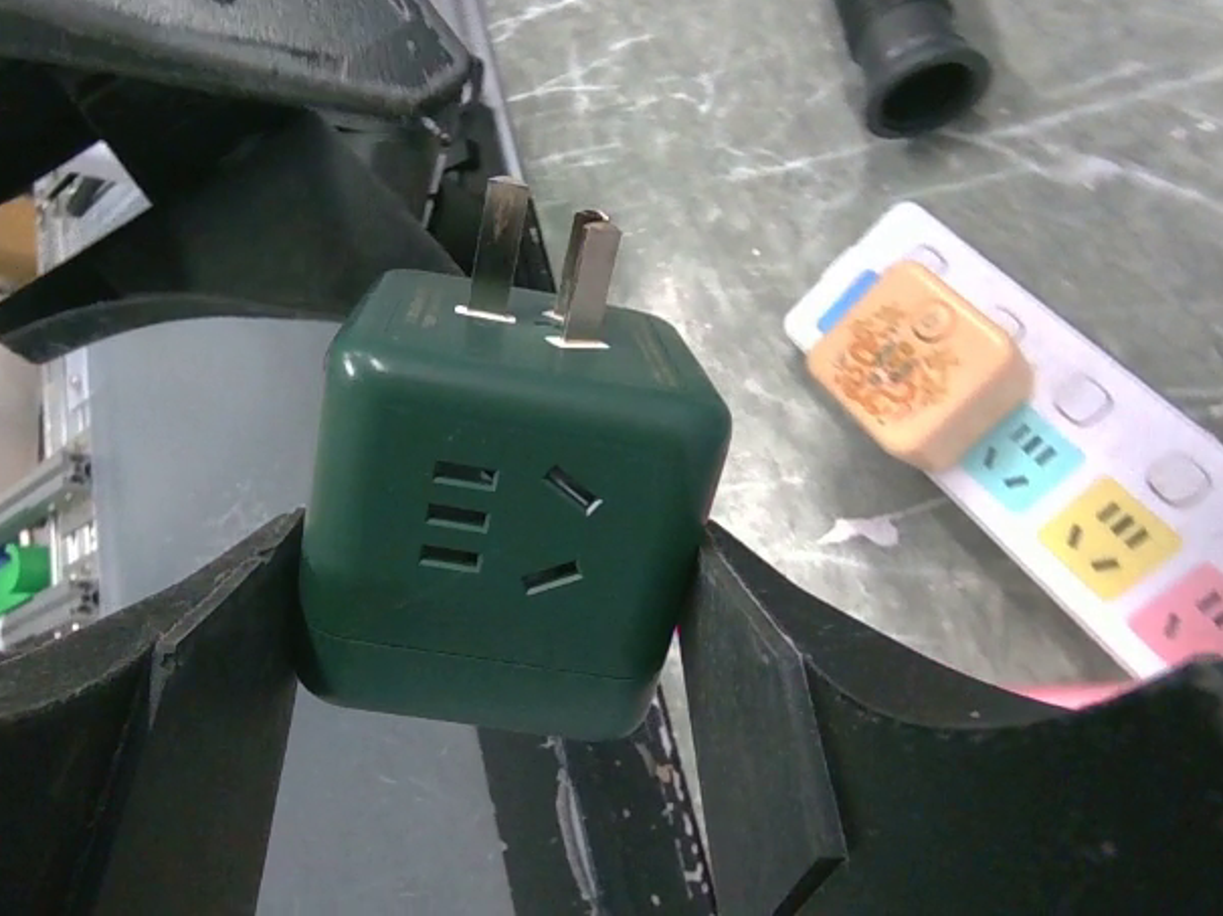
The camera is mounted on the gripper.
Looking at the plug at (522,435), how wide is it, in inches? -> 2.1 inches
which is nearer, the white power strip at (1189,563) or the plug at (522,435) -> the plug
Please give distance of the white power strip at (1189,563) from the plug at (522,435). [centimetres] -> 30.4 centimetres
